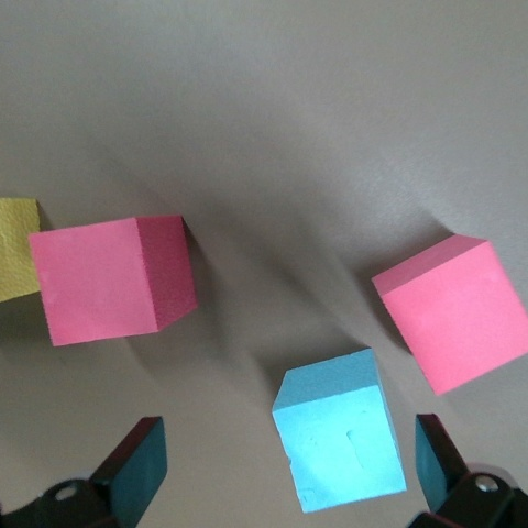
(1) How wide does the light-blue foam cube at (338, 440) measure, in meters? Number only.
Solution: 0.06
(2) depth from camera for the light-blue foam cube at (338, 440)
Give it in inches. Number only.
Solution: 9
